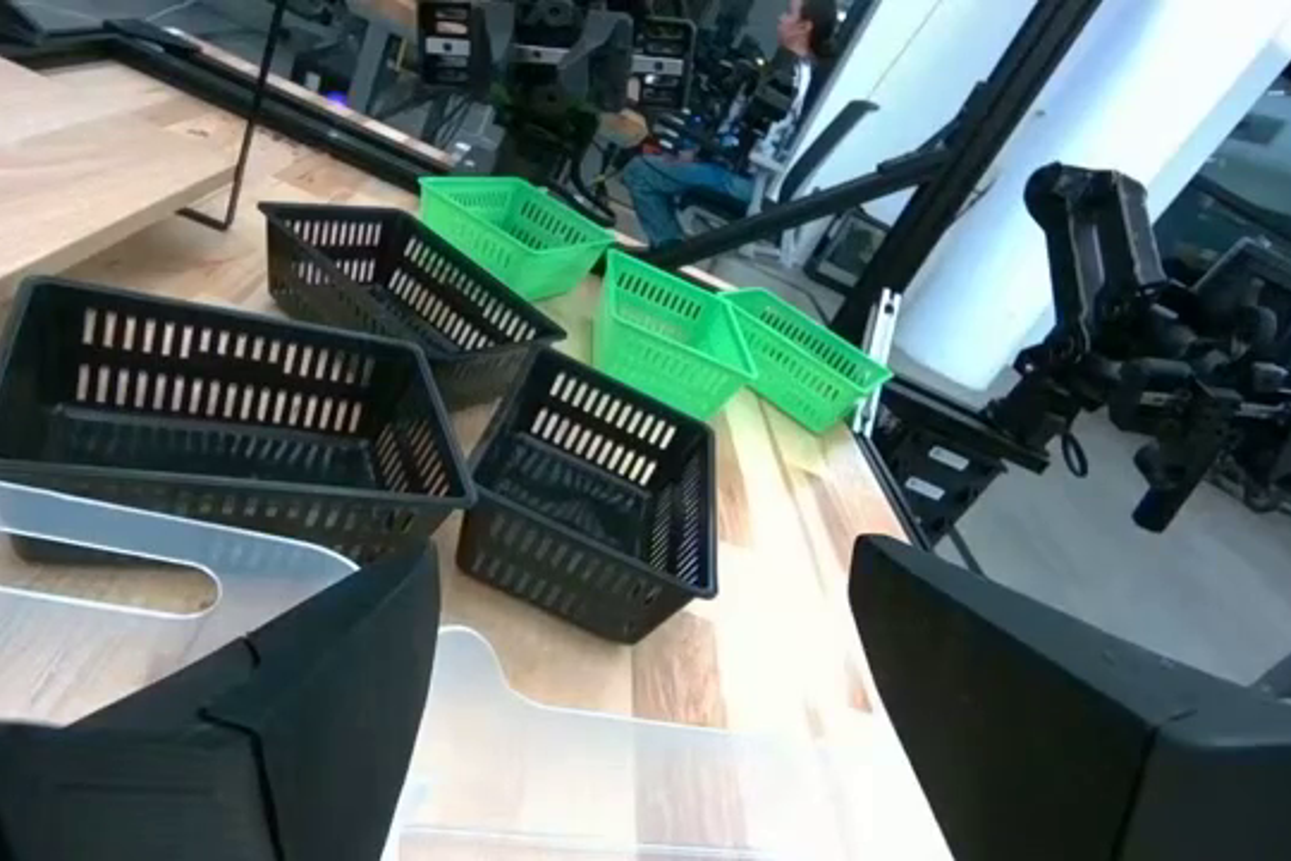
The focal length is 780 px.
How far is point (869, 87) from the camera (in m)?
3.52
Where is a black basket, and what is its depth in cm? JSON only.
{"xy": [610, 501], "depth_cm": 43.6}
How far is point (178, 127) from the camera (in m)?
0.62
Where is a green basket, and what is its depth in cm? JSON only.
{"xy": [670, 345], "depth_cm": 53.0}
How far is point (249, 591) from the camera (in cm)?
28.2
